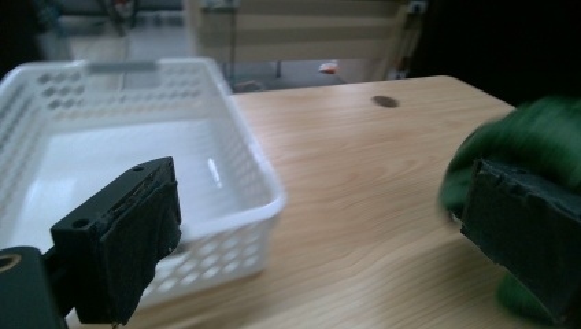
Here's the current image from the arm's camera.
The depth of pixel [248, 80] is 2.145 meters.
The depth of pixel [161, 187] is 0.079 meters.
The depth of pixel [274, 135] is 0.412 meters.
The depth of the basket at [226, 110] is 0.299 meters.
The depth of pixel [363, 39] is 1.737 meters.
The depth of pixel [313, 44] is 1.629 meters.
